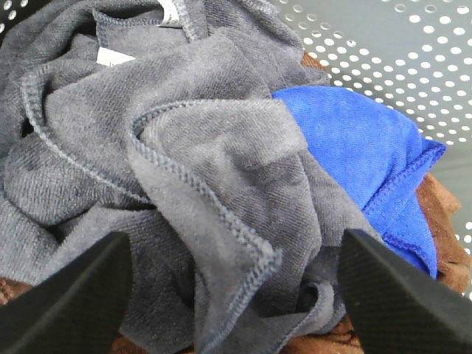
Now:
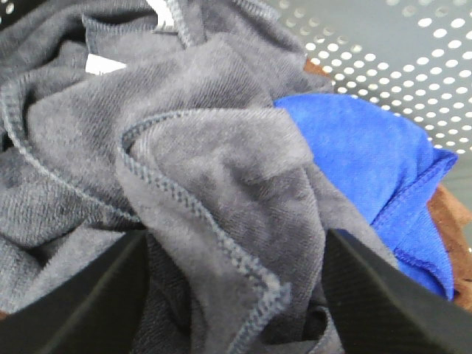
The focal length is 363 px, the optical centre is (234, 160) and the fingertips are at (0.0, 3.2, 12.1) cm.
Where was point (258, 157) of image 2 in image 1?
[256, 145]
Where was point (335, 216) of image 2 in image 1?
[328, 201]
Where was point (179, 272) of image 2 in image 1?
[184, 247]
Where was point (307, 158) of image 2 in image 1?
[302, 146]
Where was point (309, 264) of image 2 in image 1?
[302, 243]
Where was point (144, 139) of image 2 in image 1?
[152, 127]
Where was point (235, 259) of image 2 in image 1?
[235, 230]
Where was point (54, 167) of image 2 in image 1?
[70, 151]
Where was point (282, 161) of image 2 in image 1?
[278, 148]
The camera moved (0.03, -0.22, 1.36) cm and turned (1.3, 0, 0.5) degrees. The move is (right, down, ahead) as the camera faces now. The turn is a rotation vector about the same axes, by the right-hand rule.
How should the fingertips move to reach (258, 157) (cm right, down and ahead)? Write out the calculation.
Match in image 1: (256, 145)
Lens distortion: small
With the camera's turn undone = (256, 145) rotated by (-1.3, 0, -0.5) degrees = (256, 153)
Disparity in y = 153 − 157 = -4 px, too small to triangulate
Depth ≈ 16.4 cm
Right of the camera = (x − centre x) × depth ÷ focal length = (258 − 234) × 16.4 ÷ 363 = 1.1 cm
Down from the camera = (y − centre y) × depth ÷ focal length = (157 − 160) × 16.4 ÷ 363 = -0.1 cm
Offset = (right, down, depth) − fingertips = (1.1, -0.1, 16.4) − (0.0, 3.2, 12.1) = (1.1, -3.3, 4.3) cm
Between the fingers? no
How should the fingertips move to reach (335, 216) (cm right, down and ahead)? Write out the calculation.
Match in image 1: (328, 201)
Lens distortion: small
With the camera's turn undone = (328, 201) rotated by (-1.3, 0, -0.5) degrees = (329, 209)
Disparity in y = 209 − 216 = -7 px, too small to triangulate
Depth ≈ 18.2 cm
Right of the camera = (x − centre x) × depth ÷ focal length = (335 − 234) × 18.2 ÷ 363 = 5.1 cm
Down from the camera = (y − centre y) × depth ÷ focal length = (216 − 160) × 18.2 ÷ 363 = 2.8 cm
Offset = (right, down, depth) − fingertips = (5.1, 2.8, 18.2) − (0.0, 3.2, 12.1) = (5.1, -0.4, 6.1) cm
Between the fingers? no
